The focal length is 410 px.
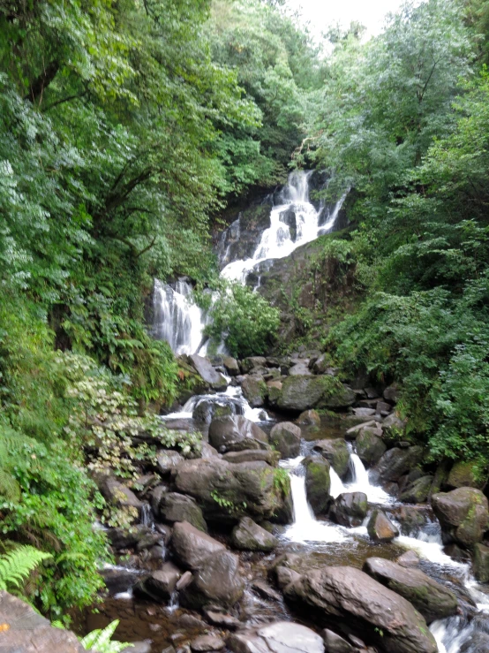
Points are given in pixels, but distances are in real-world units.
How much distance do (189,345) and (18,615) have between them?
14149mm

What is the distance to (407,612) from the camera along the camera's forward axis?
4.51 m

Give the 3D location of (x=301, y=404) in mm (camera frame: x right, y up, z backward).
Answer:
(1644, -2243, -11820)

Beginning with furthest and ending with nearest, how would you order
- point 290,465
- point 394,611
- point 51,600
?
point 290,465
point 394,611
point 51,600

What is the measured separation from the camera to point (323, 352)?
15.4 metres

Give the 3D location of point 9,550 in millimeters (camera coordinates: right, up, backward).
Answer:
(-1758, -1669, -3059)

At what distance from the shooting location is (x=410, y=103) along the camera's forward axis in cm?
1394

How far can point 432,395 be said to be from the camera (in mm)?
8539

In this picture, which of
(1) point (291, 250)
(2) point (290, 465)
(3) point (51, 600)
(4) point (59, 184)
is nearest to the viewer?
(3) point (51, 600)

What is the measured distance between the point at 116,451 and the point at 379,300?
995cm

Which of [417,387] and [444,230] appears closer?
[417,387]

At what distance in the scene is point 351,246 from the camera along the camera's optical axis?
17328 millimetres

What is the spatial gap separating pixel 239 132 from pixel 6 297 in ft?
70.2

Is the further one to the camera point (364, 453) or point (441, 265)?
point (441, 265)

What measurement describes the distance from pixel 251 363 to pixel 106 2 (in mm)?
11446

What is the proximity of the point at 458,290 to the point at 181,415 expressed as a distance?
8106 millimetres

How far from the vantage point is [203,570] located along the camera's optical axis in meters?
5.05

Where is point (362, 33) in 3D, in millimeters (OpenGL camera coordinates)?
(8483, 21097, -29469)

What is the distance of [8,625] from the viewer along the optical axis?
1.90 metres

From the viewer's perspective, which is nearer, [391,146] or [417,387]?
[417,387]

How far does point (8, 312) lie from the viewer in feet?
16.7

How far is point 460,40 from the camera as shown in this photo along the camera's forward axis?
1315 cm

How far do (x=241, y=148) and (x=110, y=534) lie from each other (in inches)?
839
